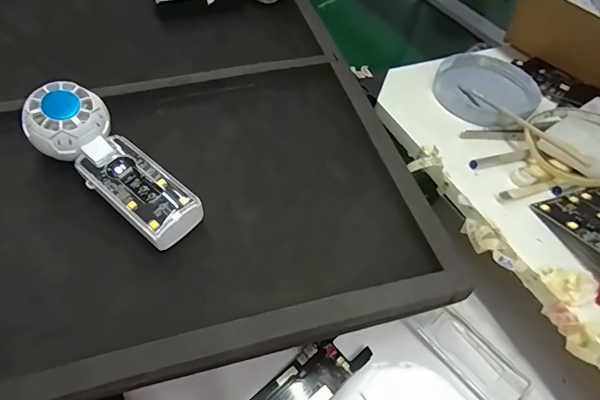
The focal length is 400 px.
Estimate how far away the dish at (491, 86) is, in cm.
41.2
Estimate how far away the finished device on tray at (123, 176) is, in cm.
31.9
